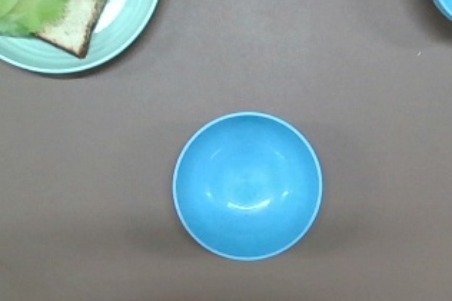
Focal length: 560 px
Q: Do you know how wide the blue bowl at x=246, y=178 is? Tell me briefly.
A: 5.3 inches
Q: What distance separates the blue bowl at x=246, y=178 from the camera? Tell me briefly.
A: Close to 21.3 inches.
